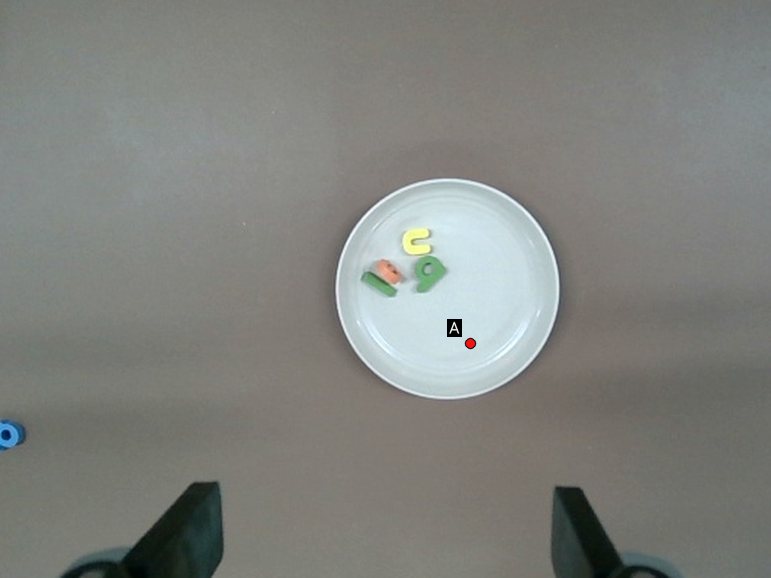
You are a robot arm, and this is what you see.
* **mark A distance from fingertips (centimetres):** 36.5
